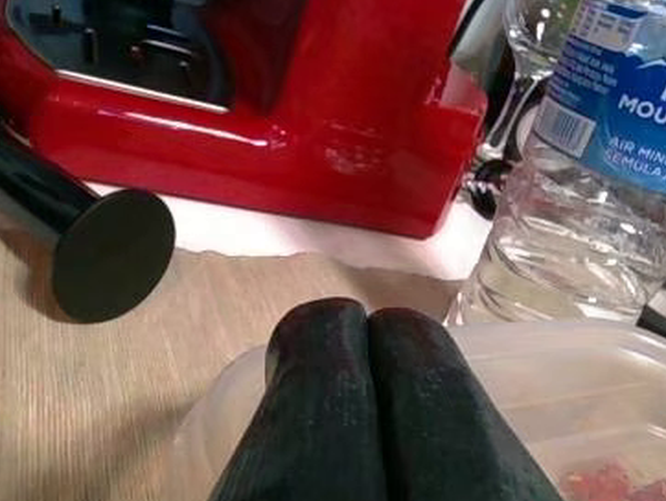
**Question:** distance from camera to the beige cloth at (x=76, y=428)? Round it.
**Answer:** 8 inches

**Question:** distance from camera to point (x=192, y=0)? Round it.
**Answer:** 20 inches

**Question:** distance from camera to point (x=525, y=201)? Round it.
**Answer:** 10 inches

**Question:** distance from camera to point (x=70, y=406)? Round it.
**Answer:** 8 inches

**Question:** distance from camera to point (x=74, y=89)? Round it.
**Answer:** 12 inches

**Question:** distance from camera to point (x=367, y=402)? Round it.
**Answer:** 3 inches

